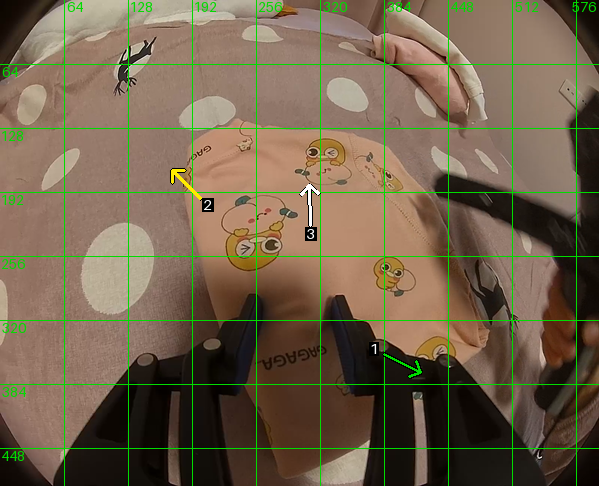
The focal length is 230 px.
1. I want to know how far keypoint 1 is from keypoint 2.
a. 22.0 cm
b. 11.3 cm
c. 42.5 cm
a.
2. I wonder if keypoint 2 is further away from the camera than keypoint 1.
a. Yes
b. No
a.
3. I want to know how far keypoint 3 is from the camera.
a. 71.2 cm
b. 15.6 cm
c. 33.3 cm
b.
